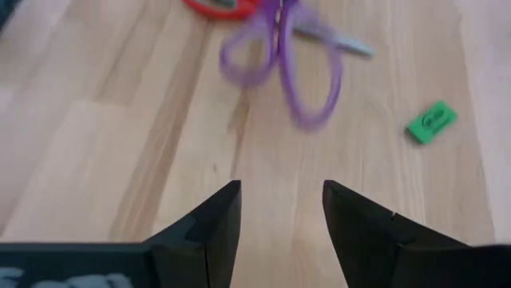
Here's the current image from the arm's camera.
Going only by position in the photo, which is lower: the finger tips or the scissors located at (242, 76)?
the finger tips

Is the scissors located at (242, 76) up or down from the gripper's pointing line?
up

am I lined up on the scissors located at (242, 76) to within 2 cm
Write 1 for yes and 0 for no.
0

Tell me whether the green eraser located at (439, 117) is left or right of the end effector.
right

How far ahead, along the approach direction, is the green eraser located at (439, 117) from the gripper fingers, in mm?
106 mm

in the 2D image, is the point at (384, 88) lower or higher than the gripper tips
higher

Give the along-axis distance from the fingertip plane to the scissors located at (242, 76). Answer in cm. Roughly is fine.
13 cm

